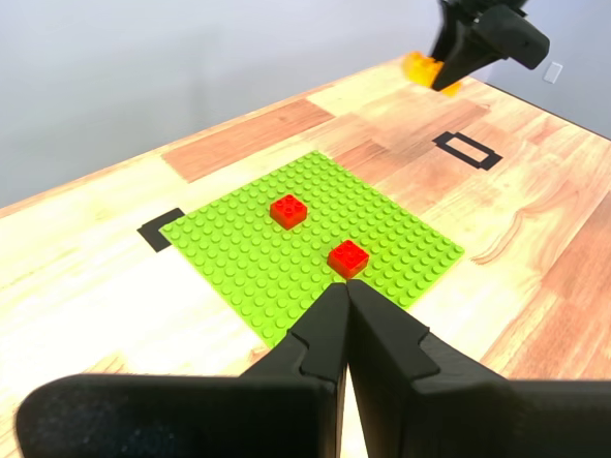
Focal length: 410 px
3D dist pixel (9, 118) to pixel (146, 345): 81.2 cm
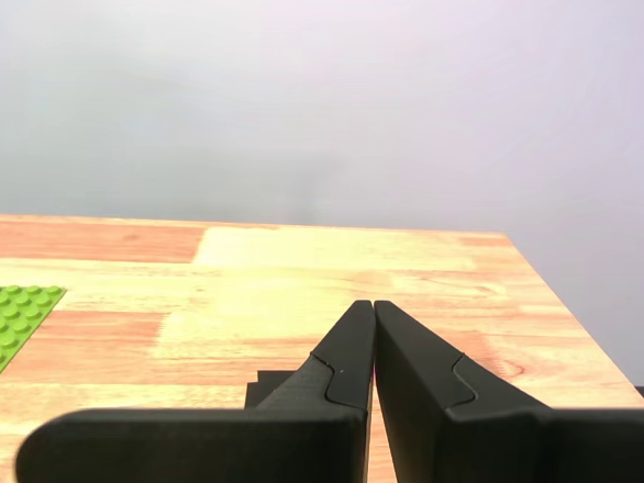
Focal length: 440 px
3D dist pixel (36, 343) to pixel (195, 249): 16.8 cm
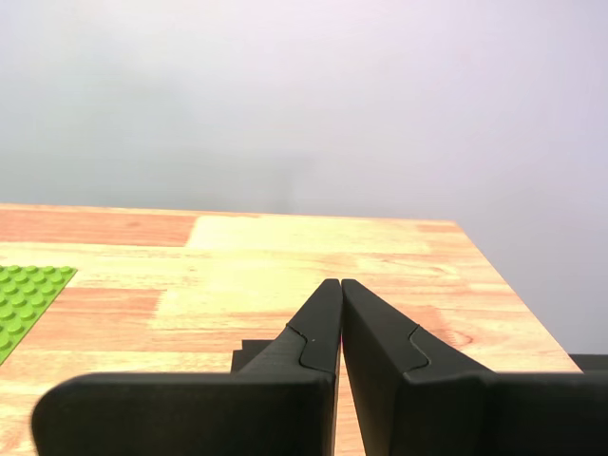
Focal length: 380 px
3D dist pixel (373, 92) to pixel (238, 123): 35.4 cm
